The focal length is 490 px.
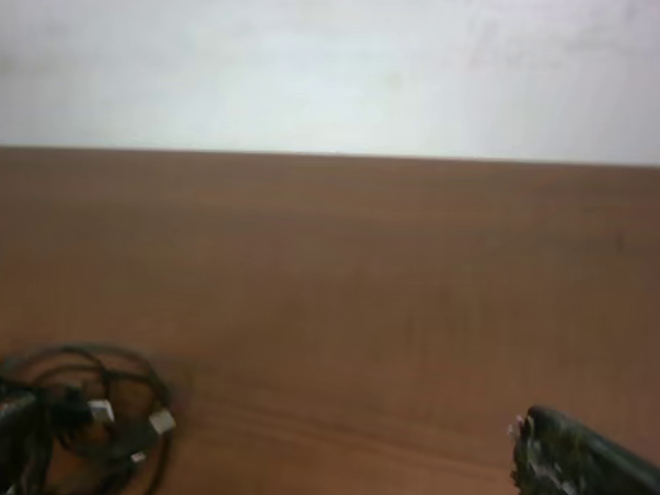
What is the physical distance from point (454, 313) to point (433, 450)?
0.124 metres

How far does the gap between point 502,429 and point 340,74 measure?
0.450 metres

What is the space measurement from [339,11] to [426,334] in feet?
1.282

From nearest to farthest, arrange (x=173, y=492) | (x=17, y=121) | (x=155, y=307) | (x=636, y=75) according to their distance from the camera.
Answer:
(x=173, y=492) → (x=155, y=307) → (x=636, y=75) → (x=17, y=121)

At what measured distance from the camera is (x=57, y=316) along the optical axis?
410 millimetres

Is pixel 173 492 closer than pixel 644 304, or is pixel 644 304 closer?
pixel 173 492

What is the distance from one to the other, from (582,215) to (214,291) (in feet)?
1.195

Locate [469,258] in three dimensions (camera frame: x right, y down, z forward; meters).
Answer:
(0.125, 0.009, 0.453)

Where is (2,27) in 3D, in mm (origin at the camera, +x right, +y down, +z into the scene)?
(-470, -316, 656)

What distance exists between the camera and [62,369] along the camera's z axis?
36.1 cm

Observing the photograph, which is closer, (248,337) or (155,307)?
(248,337)

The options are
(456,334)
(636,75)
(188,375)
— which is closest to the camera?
(188,375)

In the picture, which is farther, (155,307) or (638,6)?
(638,6)

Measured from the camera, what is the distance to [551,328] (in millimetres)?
378

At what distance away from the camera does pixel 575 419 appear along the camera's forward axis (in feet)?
1.031

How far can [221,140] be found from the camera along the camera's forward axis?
691 mm

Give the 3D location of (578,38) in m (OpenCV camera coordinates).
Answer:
(0.260, -0.220, 0.534)

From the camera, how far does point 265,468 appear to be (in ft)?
0.956

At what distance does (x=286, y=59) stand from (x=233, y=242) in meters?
0.262

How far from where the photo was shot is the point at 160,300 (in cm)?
42.3

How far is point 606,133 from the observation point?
584 millimetres

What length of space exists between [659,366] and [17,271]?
55.5cm

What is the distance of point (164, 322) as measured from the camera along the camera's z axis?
399mm
